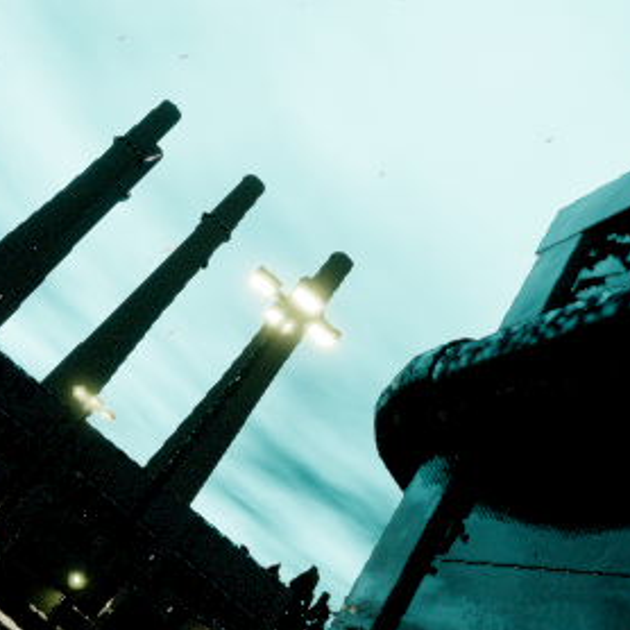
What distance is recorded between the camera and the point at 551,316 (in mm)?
6428

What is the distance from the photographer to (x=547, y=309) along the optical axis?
9524mm

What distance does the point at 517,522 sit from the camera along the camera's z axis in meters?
7.19

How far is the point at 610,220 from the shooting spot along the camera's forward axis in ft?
32.0

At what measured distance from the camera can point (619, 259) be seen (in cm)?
907

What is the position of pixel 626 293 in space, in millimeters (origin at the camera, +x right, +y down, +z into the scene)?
(2361, -196, 5576)

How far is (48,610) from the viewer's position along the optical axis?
35.3 m

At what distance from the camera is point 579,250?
10.00 metres

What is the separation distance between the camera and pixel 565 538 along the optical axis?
6.46m

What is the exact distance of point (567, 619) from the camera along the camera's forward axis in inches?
228
